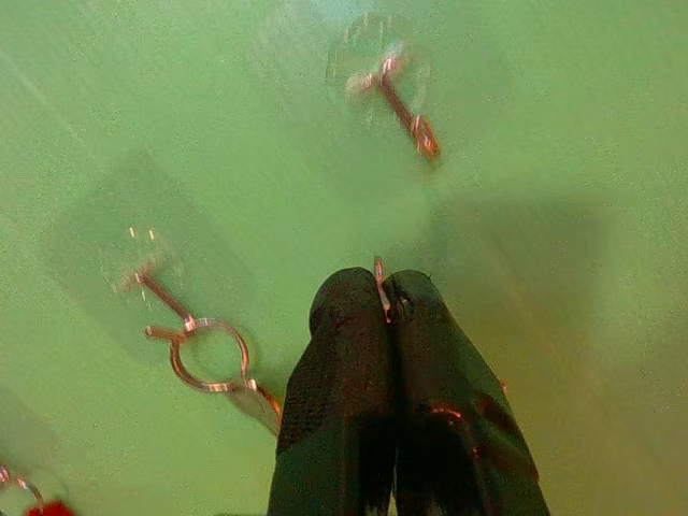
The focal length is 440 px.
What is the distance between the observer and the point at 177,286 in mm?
146

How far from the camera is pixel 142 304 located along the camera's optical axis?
14.8 cm

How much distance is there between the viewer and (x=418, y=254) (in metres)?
0.135

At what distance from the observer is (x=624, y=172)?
0.124 m

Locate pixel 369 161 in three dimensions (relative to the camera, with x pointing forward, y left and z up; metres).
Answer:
(0.129, -0.006, 0.028)

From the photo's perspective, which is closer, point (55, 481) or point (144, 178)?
point (144, 178)

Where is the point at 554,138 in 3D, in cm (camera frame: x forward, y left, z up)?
(12.3, -5.8, 3.3)

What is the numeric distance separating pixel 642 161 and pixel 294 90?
101mm

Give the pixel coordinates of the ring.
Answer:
(211, 355)

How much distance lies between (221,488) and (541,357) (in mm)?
129

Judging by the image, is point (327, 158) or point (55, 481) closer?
point (327, 158)

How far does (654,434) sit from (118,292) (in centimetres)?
18.7

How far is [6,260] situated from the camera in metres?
0.149

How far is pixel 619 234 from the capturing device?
5.06 inches

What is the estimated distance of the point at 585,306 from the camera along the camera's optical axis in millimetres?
135

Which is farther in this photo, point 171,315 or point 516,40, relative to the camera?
point 171,315

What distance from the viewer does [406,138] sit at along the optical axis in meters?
0.125

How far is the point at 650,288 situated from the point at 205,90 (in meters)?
0.147
